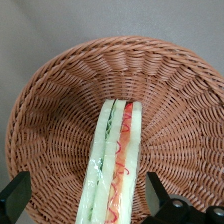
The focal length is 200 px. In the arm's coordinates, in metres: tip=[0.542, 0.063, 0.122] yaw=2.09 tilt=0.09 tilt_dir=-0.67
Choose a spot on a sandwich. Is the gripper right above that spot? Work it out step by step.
Sandwich: pixel (112, 165)
Going straight down, the gripper lands at: (95, 153)
Error right in the image ≈ 0.018 m
Error up in the image ≈ -0.009 m
Image right, in the arm's axes = (cos(yaw), sin(yaw)) = (cos(2.09), sin(2.09)) = (-0.496, 0.868)
Image up, in the arm's axes = (-sin(yaw), cos(yaw)) = (-0.868, -0.496)
Move = error right * image right + error up * image up = 0.018 * (-0.496, 0.868) + (-0.009) * (-0.868, -0.496) = (-0.001, 0.020) m
Target = tip + move = (0.542, 0.063) + (-0.001, 0.020) = (0.541, 0.083) m
Distance to move = sqrt((-0.001)^2 + 0.020^2) = 0.02002 m
Lined up (within 0.02 m)? 0.02002 >= 0.02, so no
